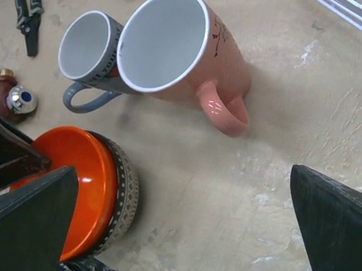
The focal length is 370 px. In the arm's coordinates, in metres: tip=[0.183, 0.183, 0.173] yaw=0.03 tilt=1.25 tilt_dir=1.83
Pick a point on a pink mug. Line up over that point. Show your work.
Pink mug: pixel (177, 47)
Where the gripper would land: (306, 207)
Gap right in the image ~ -0.074 m
Gap up in the image ~ 0.132 m
Image right, in the arm's axes = (cos(yaw), sin(yaw)) = (cos(0.03), sin(0.03)) = (1.000, 0.030)
Image up, in the arm's axes = (-sin(yaw), cos(yaw)) = (-0.030, 1.000)
Move = gap right * image right + gap up * image up = -0.074 * (1.000, 0.030) + 0.132 * (-0.030, 1.000) = (-0.078, 0.130) m
New position = tip + move = (0.183, 0.183) + (-0.078, 0.130) = (0.105, 0.313) m
Distance to move = sqrt((-0.078)**2 + 0.130**2) = 0.152 m
Lined up already (within 0.02 m)? 0.152 >= 0.02, so no
